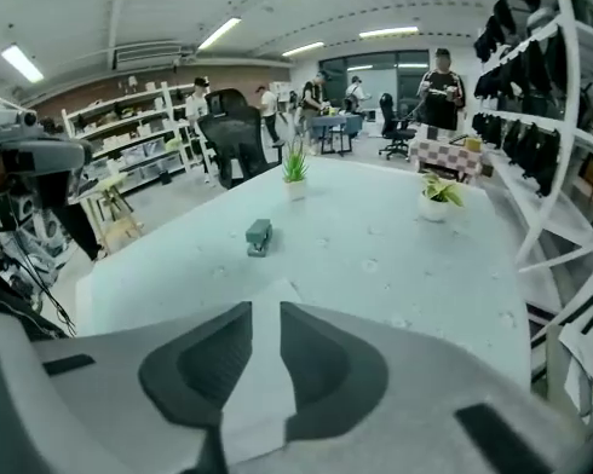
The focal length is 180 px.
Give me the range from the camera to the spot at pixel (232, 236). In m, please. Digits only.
0.32
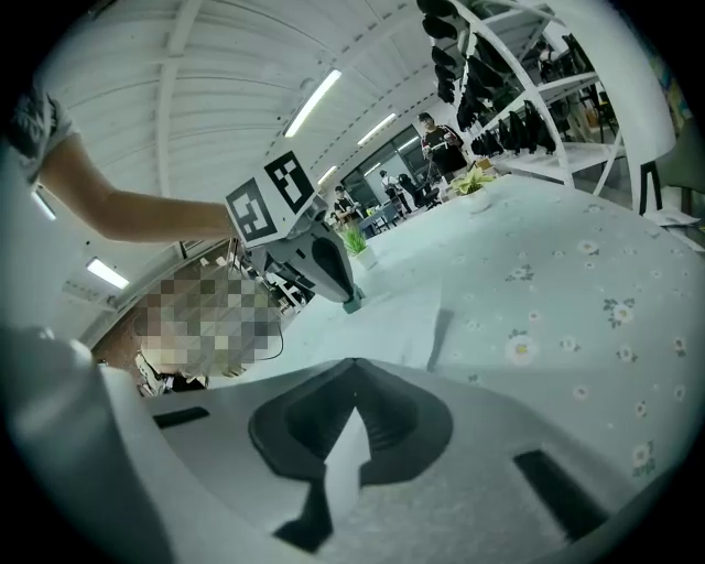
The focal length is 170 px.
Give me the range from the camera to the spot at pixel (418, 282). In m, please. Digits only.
0.22
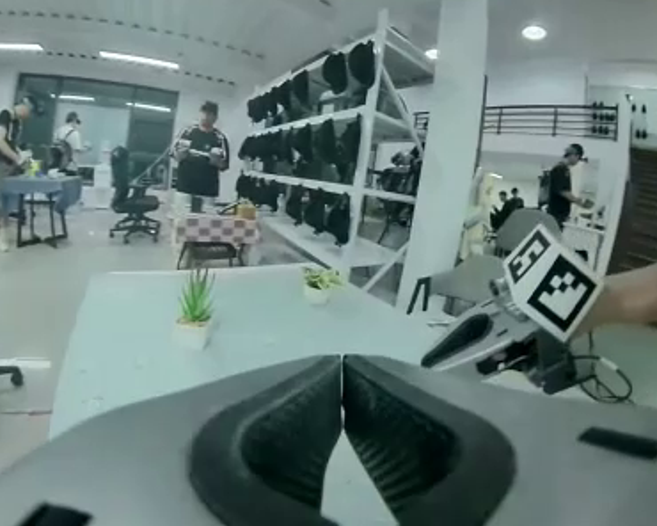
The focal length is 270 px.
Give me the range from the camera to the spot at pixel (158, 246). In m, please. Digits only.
2.98
